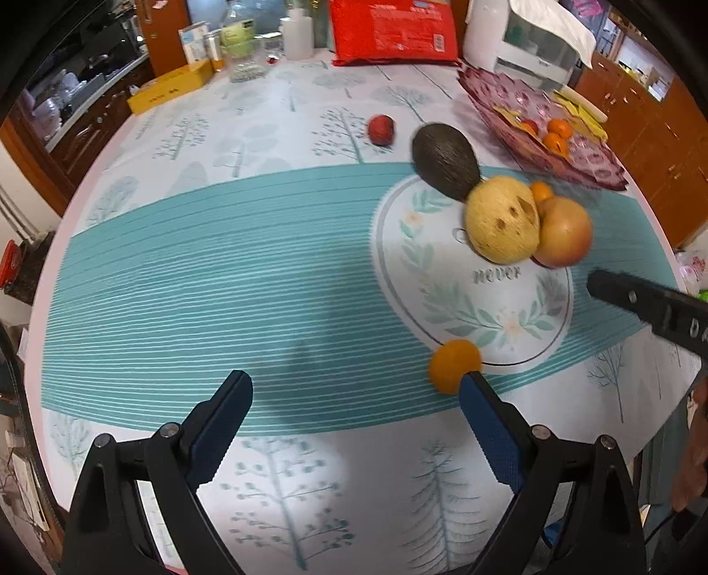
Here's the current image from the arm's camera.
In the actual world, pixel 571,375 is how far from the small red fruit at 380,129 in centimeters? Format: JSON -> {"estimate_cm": 29.4}
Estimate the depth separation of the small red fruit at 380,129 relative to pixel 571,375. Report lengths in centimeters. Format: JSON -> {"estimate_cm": 6.8}
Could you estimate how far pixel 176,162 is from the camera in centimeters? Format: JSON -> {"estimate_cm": 25.5}
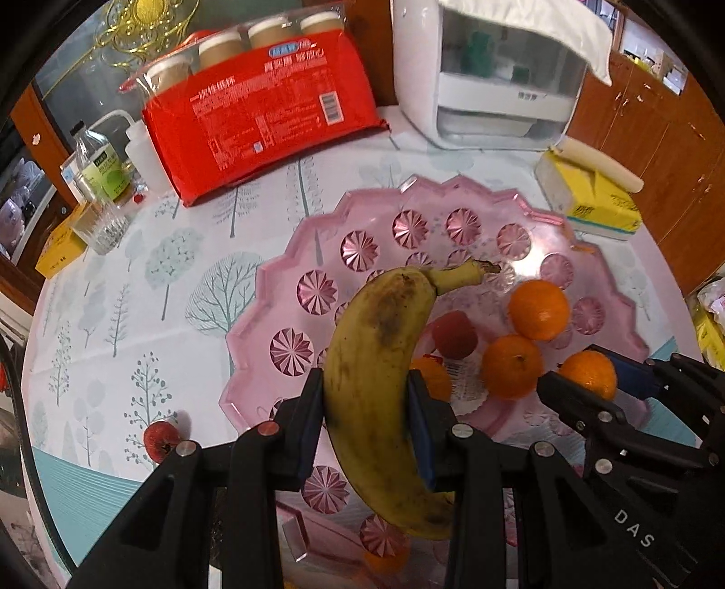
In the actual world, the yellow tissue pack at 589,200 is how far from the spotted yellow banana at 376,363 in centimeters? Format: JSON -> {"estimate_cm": 30.0}
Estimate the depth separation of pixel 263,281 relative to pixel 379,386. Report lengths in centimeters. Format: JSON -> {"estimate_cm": 5.8}
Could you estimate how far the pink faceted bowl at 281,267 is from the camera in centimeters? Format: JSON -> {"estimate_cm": 16.7}
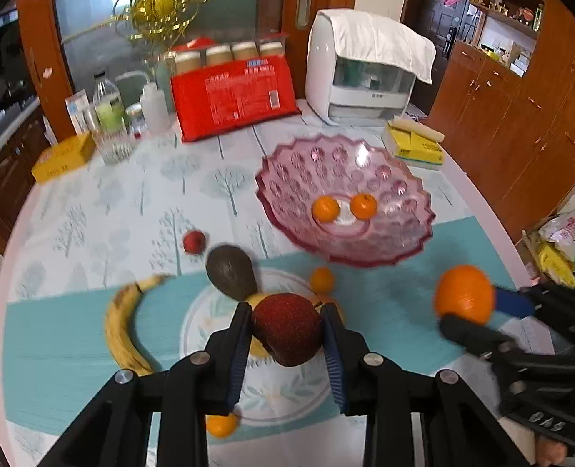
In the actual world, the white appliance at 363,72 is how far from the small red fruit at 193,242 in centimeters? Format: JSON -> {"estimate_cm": 51.5}
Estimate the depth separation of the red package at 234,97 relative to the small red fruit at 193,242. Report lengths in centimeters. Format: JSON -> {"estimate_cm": 15.4}
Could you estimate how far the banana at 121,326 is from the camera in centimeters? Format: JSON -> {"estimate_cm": 25.6}
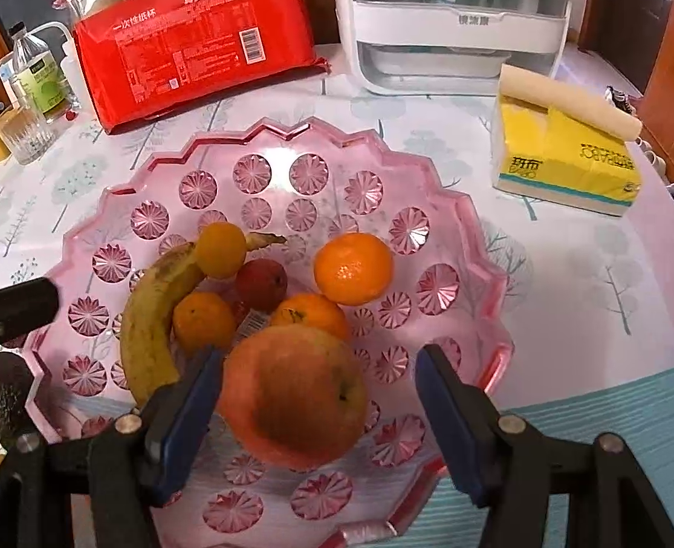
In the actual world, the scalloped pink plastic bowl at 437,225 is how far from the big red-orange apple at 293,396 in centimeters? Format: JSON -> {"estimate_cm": 12.7}
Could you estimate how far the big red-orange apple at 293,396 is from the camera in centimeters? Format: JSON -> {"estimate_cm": 14.0}
